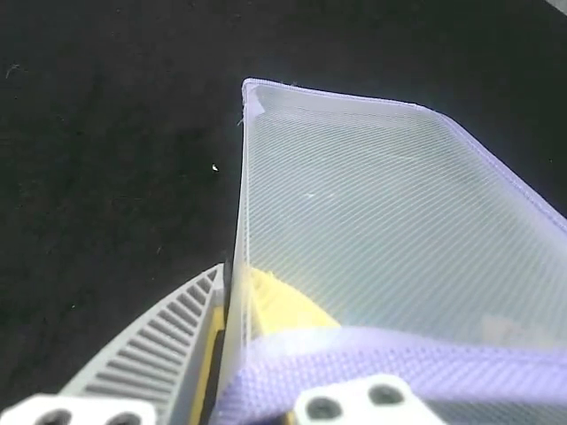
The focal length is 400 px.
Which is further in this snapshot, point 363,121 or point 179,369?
point 363,121

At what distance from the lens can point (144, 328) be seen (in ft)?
0.318

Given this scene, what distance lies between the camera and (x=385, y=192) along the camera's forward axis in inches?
9.35

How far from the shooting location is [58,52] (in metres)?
0.231

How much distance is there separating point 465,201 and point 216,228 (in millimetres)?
149

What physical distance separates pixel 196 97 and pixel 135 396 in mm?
188

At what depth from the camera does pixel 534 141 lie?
0.255 meters

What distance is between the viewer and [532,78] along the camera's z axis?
0.854ft

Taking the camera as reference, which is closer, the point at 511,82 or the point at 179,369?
the point at 179,369

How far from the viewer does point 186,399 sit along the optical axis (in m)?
0.084

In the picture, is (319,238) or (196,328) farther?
(319,238)

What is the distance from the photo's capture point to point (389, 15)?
0.256 meters

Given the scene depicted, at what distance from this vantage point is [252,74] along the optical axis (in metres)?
0.242

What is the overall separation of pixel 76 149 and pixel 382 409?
0.697ft

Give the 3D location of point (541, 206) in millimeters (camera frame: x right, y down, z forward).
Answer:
(160, 0, 241)

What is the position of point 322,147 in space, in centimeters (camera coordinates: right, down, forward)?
(3.1, -3.7, 25.0)

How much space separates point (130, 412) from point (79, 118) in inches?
7.81
